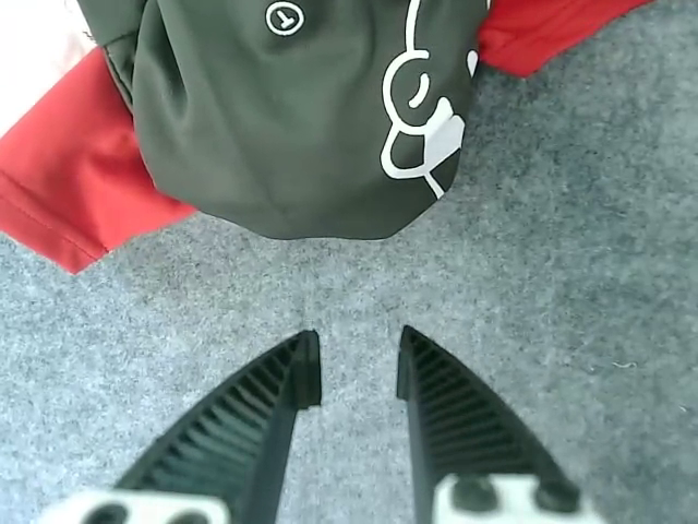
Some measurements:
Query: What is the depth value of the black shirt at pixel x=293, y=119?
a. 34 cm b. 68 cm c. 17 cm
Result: c
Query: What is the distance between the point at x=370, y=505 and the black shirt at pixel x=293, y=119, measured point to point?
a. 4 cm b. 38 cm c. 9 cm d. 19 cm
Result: d
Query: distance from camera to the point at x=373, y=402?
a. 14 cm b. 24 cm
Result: b
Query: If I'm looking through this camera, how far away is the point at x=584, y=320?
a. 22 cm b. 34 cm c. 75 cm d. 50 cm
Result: a
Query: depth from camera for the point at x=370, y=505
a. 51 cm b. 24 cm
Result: b
